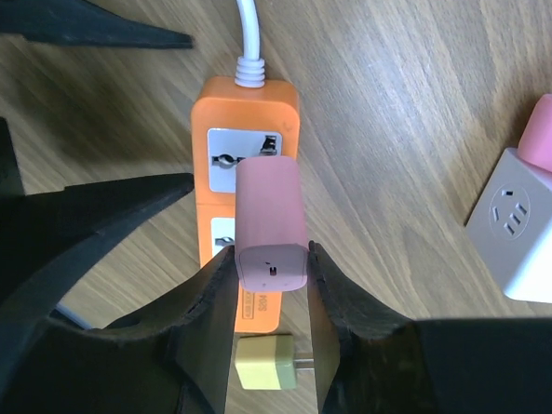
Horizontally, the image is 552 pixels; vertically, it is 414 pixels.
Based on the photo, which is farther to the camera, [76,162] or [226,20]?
[76,162]

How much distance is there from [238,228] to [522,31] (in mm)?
157

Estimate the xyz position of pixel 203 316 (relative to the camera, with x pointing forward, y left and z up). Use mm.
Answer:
(80, 16, -24)

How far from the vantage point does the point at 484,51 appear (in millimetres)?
169

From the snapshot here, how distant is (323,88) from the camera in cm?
18.3

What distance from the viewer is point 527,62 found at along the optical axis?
0.171 m

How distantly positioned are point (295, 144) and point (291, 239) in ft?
0.179

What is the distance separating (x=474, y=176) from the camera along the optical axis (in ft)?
0.683

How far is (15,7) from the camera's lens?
0.107 metres

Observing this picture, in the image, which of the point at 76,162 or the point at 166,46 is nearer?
the point at 166,46

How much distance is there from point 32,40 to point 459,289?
28.0 centimetres

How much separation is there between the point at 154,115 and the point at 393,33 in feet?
0.412

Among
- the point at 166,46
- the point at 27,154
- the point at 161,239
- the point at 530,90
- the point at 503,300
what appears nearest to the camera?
the point at 166,46

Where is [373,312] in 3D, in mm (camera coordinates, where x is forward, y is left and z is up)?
(79, -21, -23)

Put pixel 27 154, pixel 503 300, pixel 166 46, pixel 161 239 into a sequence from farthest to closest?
pixel 503 300
pixel 161 239
pixel 27 154
pixel 166 46

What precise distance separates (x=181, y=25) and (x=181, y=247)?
0.138 metres

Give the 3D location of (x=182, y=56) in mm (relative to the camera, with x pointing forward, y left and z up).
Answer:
(177, 45, 73)

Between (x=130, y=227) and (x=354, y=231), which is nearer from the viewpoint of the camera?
(x=130, y=227)

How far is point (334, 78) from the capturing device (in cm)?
18.0

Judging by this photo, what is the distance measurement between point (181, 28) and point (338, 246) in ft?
0.513

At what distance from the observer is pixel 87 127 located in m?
0.201

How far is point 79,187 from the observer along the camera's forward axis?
0.186 meters

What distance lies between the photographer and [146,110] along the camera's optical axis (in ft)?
0.635
